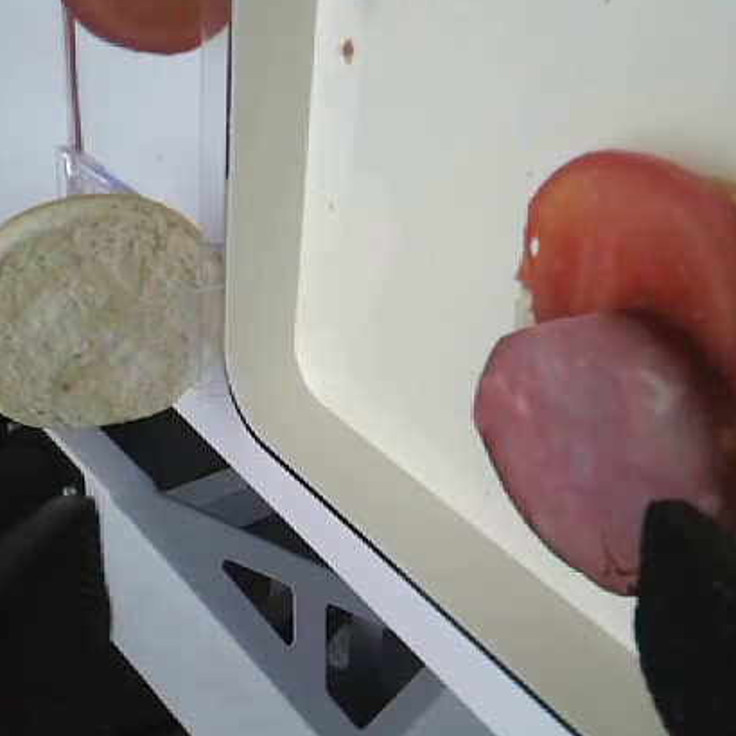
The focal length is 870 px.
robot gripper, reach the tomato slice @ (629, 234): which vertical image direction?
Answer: up
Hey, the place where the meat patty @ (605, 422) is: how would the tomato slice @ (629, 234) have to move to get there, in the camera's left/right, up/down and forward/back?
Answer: 5 millimeters to the left / 35 millimeters down / 1 millimeter back
